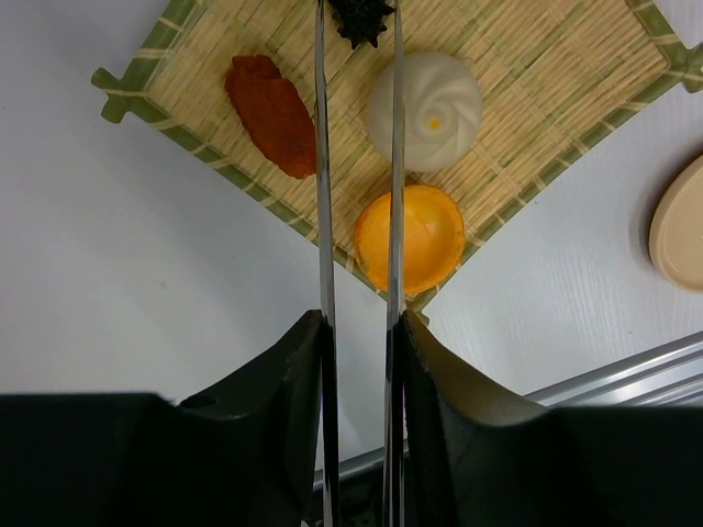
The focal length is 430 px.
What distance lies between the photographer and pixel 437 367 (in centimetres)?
9.3

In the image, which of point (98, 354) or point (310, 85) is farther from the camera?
point (98, 354)

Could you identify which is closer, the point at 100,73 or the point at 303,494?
the point at 303,494

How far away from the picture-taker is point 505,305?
31.3 cm

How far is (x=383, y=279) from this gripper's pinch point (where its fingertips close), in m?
0.099

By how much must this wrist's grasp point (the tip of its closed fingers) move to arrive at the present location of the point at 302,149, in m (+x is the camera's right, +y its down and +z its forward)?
(-0.029, -0.079, 0.074)

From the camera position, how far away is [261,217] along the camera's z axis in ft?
0.854

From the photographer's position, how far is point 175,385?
32.1 cm

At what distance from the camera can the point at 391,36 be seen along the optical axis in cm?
21.5

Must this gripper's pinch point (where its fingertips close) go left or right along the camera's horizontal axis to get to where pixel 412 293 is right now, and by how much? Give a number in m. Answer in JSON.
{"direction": "right", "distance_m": 0.032}

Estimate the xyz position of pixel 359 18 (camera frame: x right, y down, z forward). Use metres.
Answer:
(0.001, -0.112, 0.193)

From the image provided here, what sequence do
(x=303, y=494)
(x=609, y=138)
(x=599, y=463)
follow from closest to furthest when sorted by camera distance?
(x=599, y=463) → (x=303, y=494) → (x=609, y=138)

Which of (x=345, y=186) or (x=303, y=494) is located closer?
(x=303, y=494)

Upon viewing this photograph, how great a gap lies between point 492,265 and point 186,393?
24.6 cm

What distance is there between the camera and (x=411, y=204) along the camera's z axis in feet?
0.761

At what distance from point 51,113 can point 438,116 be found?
0.650ft

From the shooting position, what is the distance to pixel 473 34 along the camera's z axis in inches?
8.56

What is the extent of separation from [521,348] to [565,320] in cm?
3.9

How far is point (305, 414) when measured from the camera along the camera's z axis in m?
0.092

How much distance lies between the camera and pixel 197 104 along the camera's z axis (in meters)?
0.214

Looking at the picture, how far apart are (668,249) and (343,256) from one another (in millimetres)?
222

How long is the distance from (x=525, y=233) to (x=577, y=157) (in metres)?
0.057

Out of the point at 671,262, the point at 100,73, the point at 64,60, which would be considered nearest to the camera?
the point at 100,73

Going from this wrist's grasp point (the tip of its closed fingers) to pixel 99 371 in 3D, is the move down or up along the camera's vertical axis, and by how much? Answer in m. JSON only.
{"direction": "down", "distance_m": 0.059}

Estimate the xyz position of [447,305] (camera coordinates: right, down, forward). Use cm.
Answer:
(6.5, 3.0, 30.7)

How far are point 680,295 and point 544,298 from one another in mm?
111

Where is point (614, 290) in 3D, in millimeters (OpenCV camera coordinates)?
(191, 19, 316)
